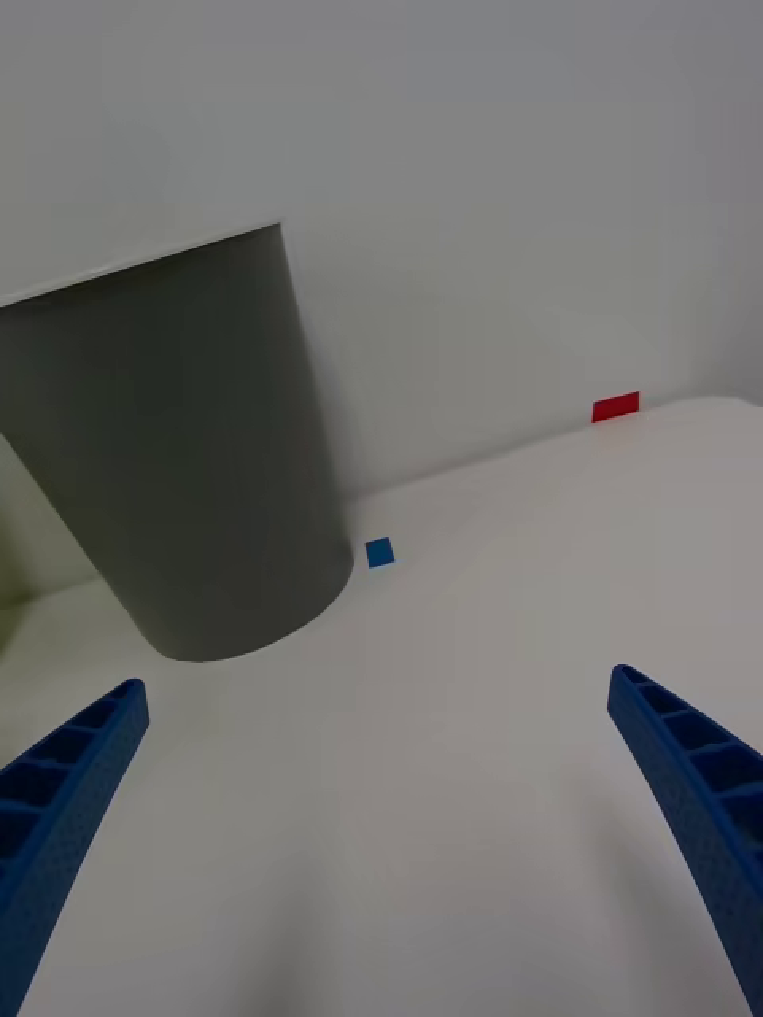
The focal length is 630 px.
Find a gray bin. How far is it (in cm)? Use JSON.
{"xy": [182, 460], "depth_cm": 32.2}
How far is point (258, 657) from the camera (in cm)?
38.0
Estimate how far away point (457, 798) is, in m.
0.258
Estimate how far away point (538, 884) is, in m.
0.219
